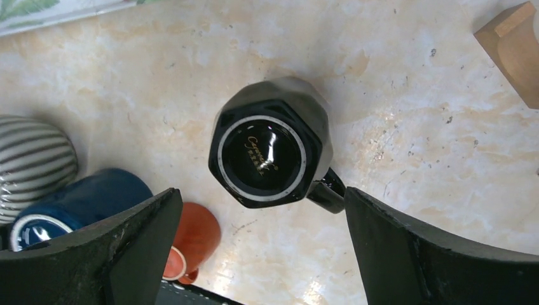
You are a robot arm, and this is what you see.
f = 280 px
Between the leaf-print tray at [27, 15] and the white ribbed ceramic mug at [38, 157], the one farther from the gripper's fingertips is the leaf-print tray.
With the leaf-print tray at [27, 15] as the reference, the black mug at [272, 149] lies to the right in the picture.
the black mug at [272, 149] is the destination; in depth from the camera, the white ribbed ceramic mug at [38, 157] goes closer
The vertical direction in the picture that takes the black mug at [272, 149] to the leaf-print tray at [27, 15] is up.
